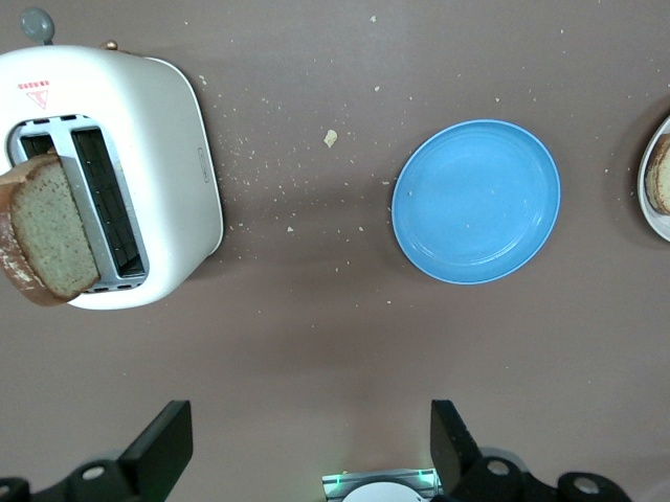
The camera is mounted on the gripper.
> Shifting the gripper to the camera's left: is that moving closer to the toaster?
Yes.
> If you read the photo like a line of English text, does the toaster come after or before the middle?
Before.
